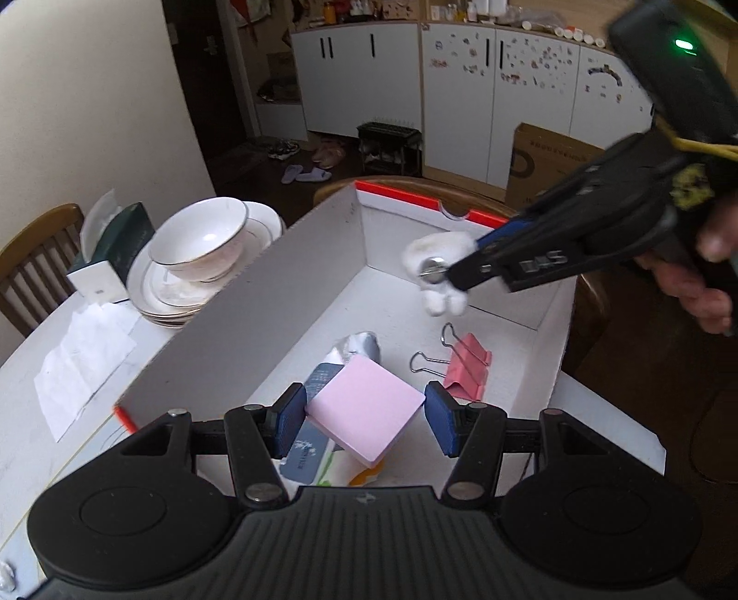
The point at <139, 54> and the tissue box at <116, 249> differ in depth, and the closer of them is the tissue box at <116, 249>.
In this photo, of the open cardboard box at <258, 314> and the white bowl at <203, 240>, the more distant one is the white bowl.
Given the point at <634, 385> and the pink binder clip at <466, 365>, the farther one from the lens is the point at <634, 385>.
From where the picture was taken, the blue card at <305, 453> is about 8.8 inches away.
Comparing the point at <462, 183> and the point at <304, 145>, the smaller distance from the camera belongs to the point at <462, 183>.
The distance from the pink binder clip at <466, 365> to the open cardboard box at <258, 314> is 6.8 inches.
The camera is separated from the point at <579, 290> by 13.3 inches.
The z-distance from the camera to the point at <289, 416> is 4.7 inches.
